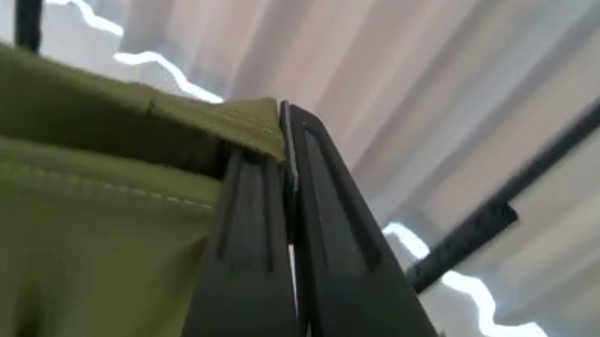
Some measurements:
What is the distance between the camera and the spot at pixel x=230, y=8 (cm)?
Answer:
138.4cm
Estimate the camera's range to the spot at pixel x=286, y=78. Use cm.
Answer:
146.7cm
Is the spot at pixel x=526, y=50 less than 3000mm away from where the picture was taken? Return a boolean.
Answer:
true
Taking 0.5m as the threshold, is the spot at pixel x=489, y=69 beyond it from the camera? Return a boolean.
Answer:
true
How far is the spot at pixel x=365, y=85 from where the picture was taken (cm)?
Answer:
137.2cm
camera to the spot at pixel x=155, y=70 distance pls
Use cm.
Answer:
159.7cm
